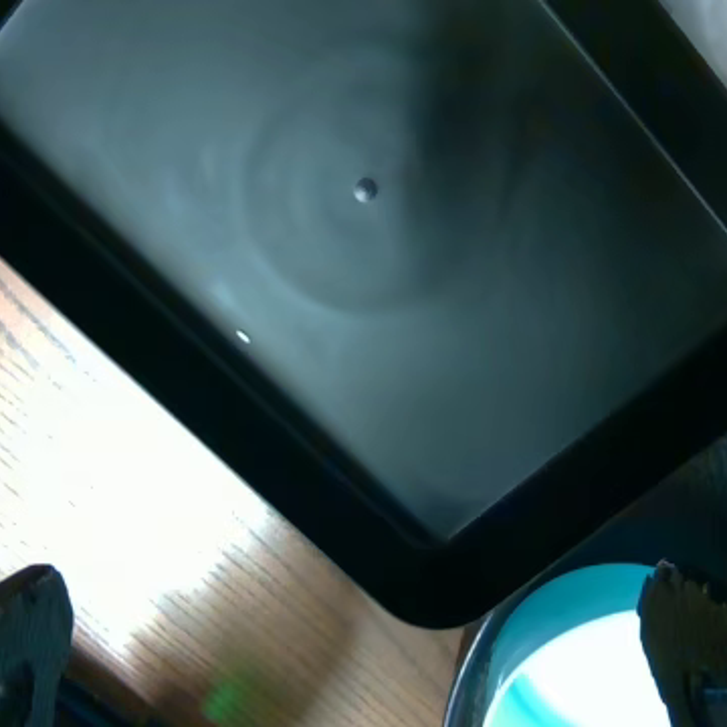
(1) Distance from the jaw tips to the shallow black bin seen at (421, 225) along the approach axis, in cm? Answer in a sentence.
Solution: Only counting the approach direction, the shallow black bin seen at (421, 225) is forward of the fingertip plane by 16.2 centimetres.
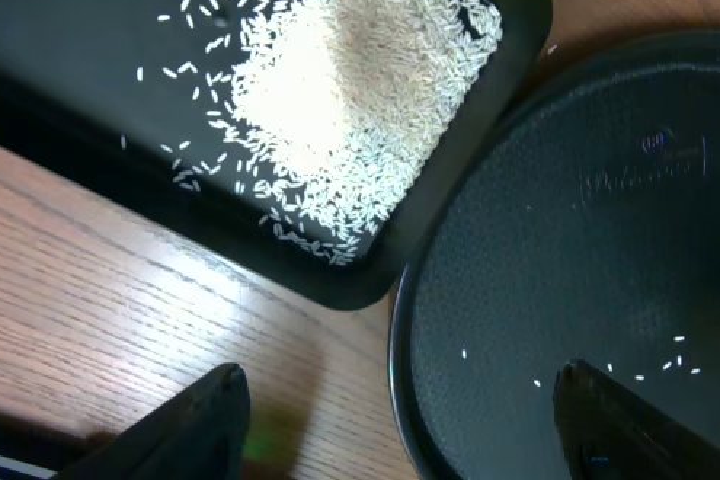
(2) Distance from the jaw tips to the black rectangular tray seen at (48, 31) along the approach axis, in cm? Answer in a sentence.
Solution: Only counting the approach direction, the black rectangular tray seen at (48, 31) is forward of the fingertip plane by 16.2 centimetres.
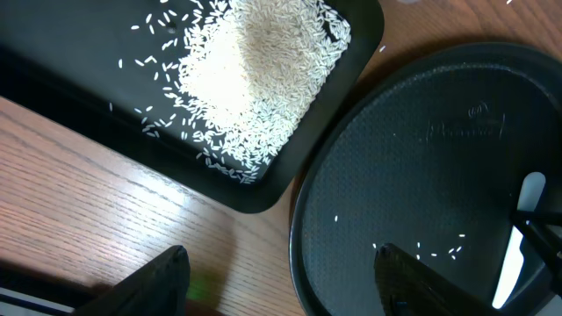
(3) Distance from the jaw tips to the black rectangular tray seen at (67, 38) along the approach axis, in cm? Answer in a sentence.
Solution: Only counting the approach direction, the black rectangular tray seen at (67, 38) is forward of the fingertip plane by 15.3 centimetres.
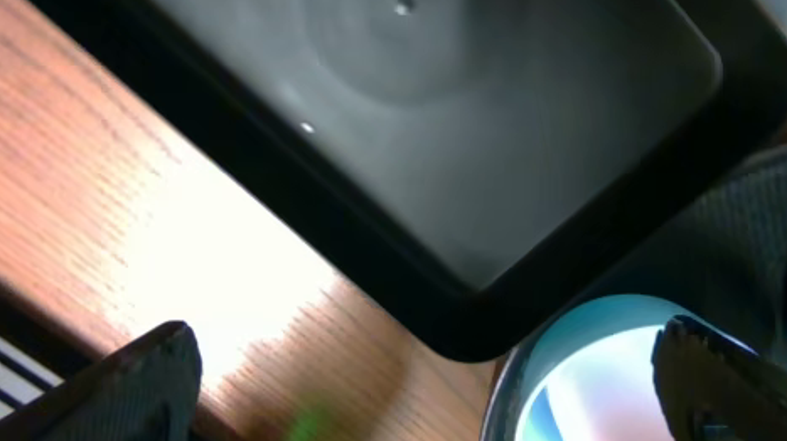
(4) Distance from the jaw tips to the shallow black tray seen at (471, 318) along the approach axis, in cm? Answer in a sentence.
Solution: Only counting the approach direction, the shallow black tray seen at (471, 318) is forward of the fingertip plane by 13.1 centimetres.
